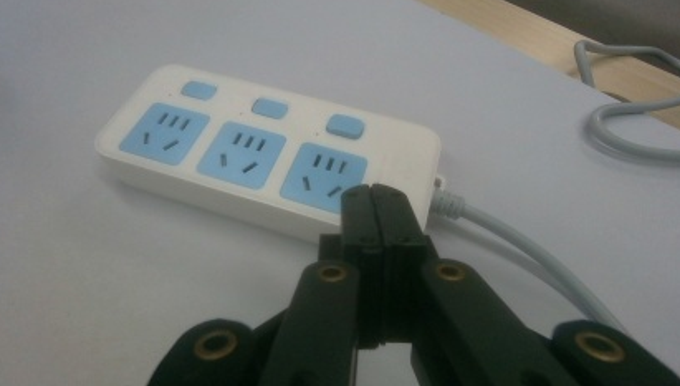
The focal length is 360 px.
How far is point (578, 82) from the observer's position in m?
0.26

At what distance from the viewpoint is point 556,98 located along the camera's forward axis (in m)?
0.25

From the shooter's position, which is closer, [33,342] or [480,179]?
[33,342]

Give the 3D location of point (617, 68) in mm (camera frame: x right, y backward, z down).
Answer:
(239, -306, -107)

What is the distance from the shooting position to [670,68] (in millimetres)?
318

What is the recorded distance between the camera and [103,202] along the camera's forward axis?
7.49 inches

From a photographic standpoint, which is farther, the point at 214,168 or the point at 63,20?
the point at 63,20

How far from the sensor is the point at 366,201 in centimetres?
11.1

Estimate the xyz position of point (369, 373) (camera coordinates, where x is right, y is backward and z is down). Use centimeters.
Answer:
(1.3, -15.5, 7.7)

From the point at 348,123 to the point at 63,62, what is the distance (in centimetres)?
21.0

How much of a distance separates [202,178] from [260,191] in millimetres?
28

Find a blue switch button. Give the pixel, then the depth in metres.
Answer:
(344,123), 0.185 metres

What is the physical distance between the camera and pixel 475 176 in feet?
0.70

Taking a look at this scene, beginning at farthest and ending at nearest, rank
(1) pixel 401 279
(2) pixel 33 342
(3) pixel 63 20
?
(3) pixel 63 20
(2) pixel 33 342
(1) pixel 401 279

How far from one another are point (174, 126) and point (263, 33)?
0.416 feet

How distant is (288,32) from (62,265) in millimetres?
210

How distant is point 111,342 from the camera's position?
15.6cm

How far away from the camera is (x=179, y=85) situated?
198mm
